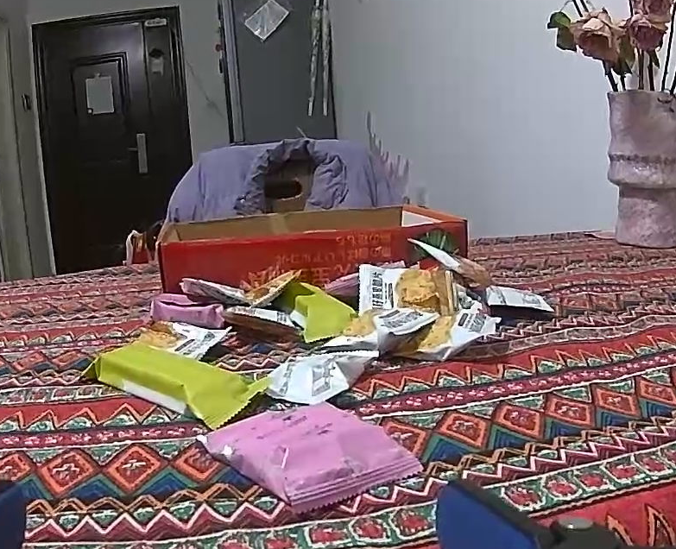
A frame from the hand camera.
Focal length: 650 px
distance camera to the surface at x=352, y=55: 296.3 centimetres.
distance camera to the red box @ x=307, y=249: 65.3 centimetres.
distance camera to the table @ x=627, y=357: 44.4 centimetres.
